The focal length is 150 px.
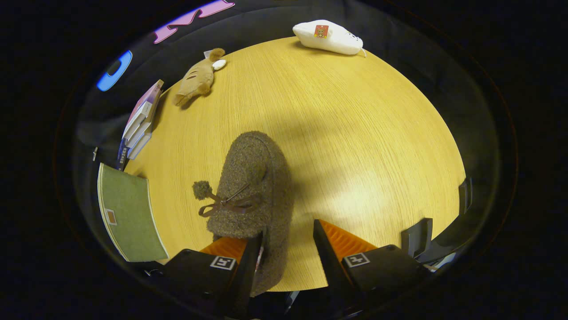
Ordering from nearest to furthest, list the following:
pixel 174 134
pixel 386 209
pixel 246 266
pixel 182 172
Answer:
pixel 246 266
pixel 386 209
pixel 182 172
pixel 174 134

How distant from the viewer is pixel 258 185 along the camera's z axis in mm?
130

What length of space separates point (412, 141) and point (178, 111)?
53.7 centimetres

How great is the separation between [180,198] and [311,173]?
24.6 cm

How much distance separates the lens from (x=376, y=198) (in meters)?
0.157

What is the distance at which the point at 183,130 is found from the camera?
26.4cm

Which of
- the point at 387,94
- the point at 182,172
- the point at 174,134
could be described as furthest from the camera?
the point at 174,134

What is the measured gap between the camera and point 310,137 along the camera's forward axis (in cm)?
19.6

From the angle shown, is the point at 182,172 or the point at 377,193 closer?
the point at 377,193

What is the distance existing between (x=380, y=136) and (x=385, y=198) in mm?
99

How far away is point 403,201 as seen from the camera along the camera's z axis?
5.76 inches

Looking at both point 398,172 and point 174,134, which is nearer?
point 398,172

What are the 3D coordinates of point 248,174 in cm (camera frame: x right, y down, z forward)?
(-3.7, 0.9, 13.3)

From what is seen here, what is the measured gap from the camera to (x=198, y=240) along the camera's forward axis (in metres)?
0.191

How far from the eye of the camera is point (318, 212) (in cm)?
17.1

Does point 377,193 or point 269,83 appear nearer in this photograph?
point 377,193

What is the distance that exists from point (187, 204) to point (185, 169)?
0.250 feet

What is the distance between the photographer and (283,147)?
201mm

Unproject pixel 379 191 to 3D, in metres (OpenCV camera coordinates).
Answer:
(0.116, 0.037, 0.158)

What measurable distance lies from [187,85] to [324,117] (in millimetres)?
343

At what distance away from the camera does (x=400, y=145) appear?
0.538 ft

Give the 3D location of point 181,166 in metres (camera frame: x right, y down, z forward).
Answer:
(-0.212, 0.002, 0.235)

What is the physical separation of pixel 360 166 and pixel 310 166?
6.5 centimetres
